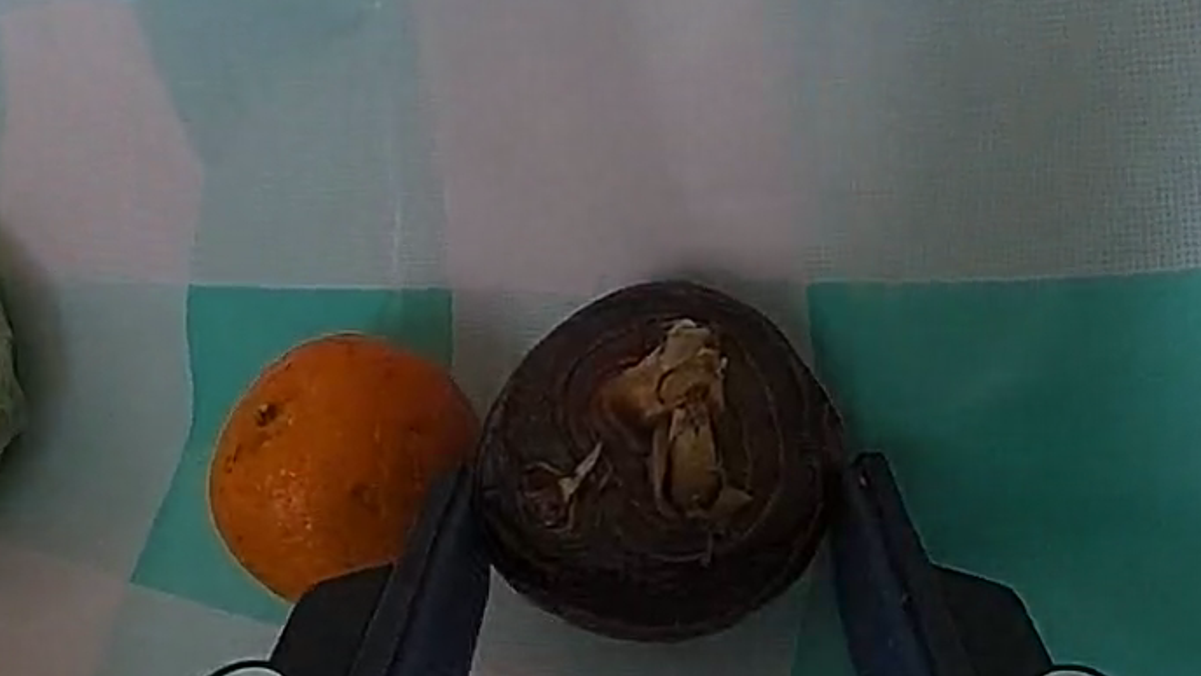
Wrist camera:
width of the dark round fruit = 4 centimeters
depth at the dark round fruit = 11 centimeters
